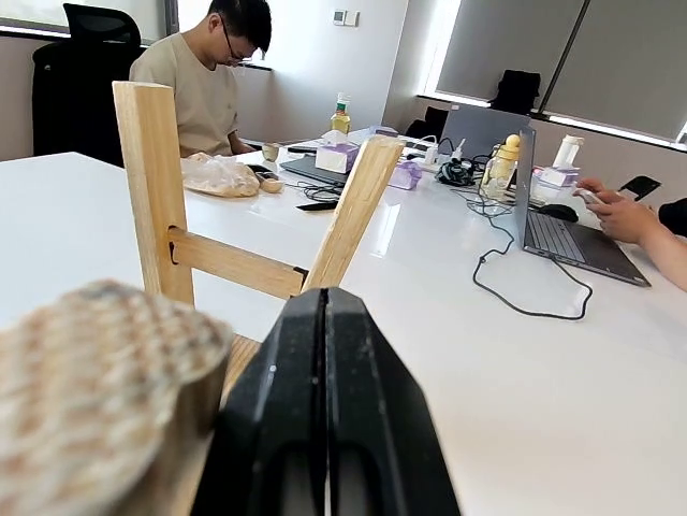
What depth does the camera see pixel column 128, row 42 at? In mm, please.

1254

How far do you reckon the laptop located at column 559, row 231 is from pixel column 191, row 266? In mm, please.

861

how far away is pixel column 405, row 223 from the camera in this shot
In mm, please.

715

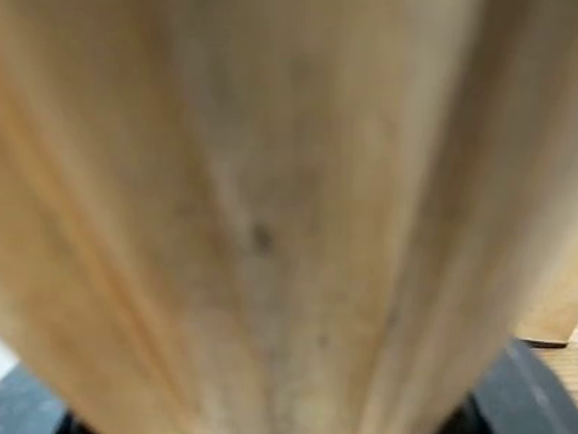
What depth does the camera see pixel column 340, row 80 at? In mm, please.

41

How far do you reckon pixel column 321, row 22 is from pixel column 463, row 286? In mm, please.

36

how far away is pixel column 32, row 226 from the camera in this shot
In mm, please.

49

